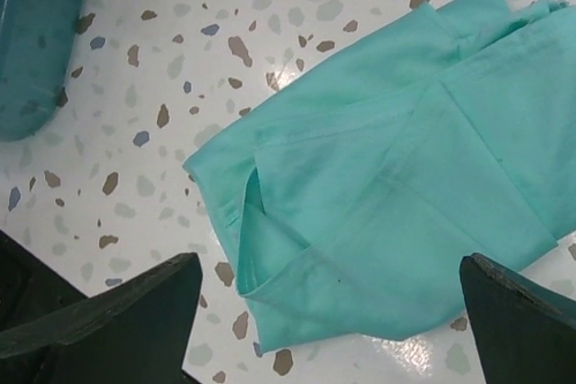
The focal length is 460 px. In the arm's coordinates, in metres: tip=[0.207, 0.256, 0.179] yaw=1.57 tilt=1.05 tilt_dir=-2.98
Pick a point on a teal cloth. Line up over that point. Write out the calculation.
Teal cloth: at (470, 128)
Where the gripper would land: (392, 271)
Gap right in the image ≈ 0.051 m
Gap up in the image ≈ 0.085 m
Image right, in the arm's axes = (cos(yaw), sin(yaw)) = (cos(1.57), sin(1.57)) = (0.001, 1.000)
Image up, in the arm's axes = (-sin(yaw), cos(yaw)) = (-1.000, 0.001)
Move = gap right × image right + gap up × image up = 0.051 × (0.001, 1.000) + 0.085 × (-1.000, 0.001) = (-0.085, 0.051) m
New position = tip + move = (0.207, 0.256) + (-0.085, 0.051) = (0.122, 0.307) m
Distance to move = √((-0.085)² + 0.051²) = 0.099 m
Lined up to begin with (within 0.02 m)? 0.099 ≥ 0.02, so no
